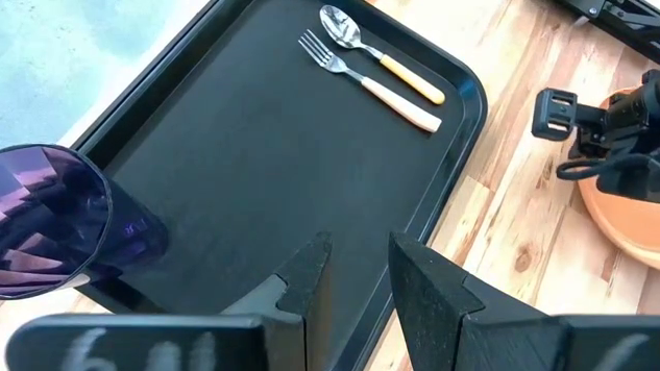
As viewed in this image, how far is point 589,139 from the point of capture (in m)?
0.36

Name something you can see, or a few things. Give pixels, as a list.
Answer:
- purple cup [49, 223]

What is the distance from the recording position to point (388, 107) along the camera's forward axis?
436mm

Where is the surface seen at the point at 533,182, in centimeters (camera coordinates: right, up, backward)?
(26.9, 0.3, -44.0)

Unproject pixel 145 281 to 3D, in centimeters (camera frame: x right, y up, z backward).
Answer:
(-18.8, -9.8, -34.3)

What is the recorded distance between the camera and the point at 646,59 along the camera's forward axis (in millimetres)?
530

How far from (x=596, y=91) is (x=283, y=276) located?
2.017 feet

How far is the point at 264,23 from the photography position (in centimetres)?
44.1

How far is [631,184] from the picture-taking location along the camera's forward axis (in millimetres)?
316

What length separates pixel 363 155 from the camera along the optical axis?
1.357 ft

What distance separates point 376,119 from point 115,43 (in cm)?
134.6

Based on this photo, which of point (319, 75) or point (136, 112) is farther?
point (319, 75)

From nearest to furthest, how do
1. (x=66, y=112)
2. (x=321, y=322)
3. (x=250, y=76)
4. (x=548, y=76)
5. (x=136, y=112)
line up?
(x=321, y=322), (x=136, y=112), (x=250, y=76), (x=548, y=76), (x=66, y=112)

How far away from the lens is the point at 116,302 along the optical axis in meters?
0.31

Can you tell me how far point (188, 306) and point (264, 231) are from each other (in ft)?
0.35

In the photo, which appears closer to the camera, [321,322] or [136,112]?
[321,322]

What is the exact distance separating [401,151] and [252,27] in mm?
250

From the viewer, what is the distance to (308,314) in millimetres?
60
